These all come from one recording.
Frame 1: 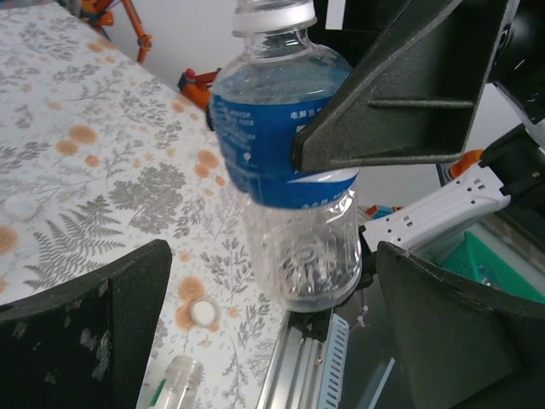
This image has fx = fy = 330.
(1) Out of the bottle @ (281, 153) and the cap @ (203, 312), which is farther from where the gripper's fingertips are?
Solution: cap
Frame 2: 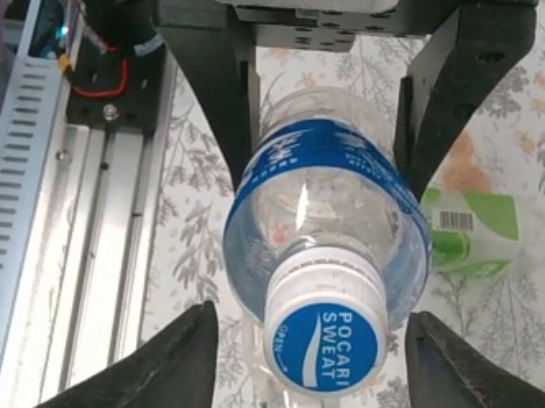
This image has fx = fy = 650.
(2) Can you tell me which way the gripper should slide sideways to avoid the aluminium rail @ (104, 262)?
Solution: right
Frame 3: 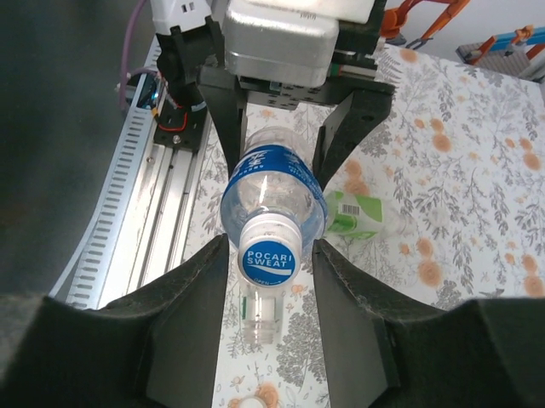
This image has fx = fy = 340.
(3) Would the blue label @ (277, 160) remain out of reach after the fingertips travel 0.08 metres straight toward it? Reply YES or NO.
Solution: NO
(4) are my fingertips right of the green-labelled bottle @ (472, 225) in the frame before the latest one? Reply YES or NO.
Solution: NO
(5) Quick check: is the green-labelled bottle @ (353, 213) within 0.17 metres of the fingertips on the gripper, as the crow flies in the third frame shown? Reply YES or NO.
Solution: NO
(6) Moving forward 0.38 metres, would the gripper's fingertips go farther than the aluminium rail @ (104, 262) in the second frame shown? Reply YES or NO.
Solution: YES
